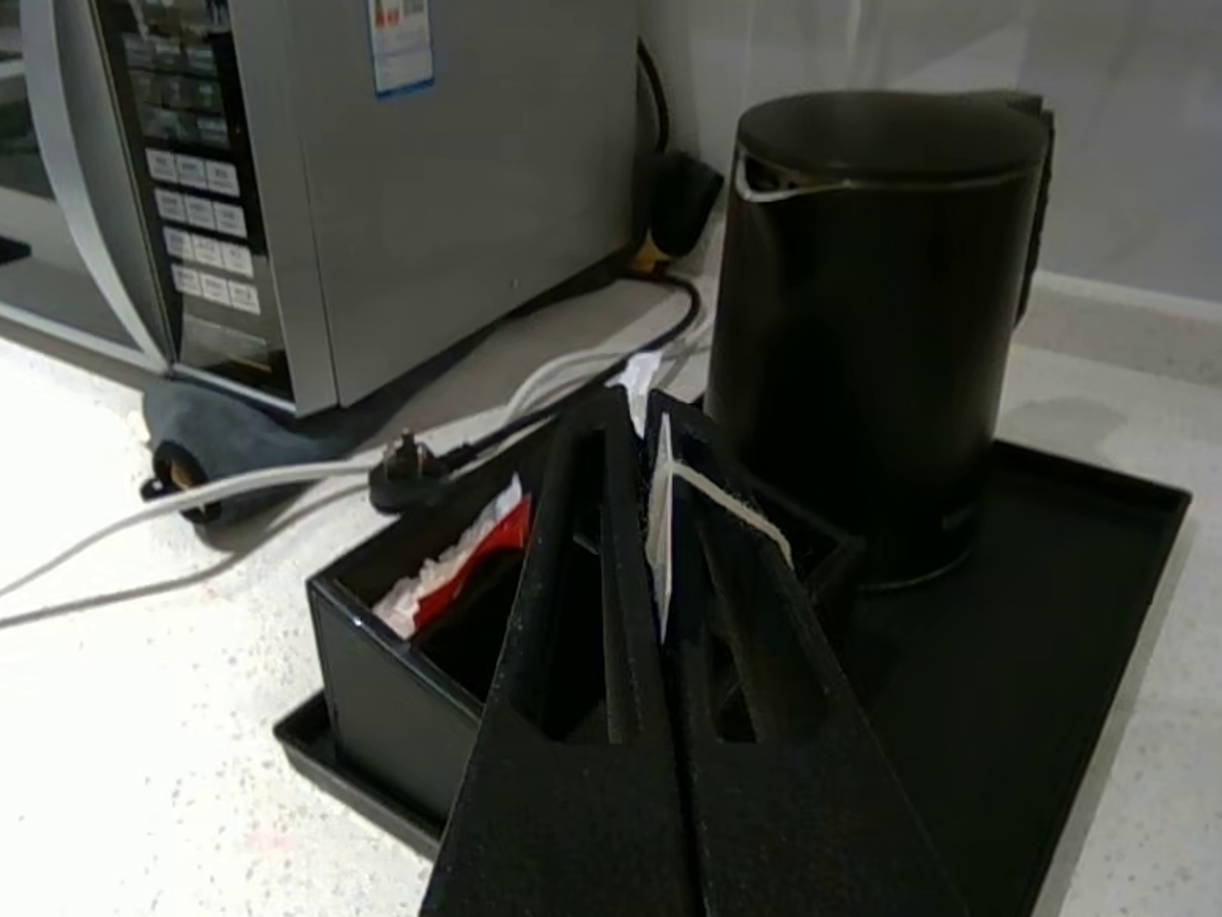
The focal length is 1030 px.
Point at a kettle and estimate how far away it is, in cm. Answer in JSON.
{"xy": [879, 326], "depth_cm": 38.3}
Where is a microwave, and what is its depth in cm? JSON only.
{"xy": [421, 137], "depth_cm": 53.2}
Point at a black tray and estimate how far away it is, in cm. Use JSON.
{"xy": [1098, 640], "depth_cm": 40.7}
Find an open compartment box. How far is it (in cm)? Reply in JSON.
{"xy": [421, 657], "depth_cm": 30.3}
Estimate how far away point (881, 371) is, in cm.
39.3
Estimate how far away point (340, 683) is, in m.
0.335
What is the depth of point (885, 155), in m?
0.368
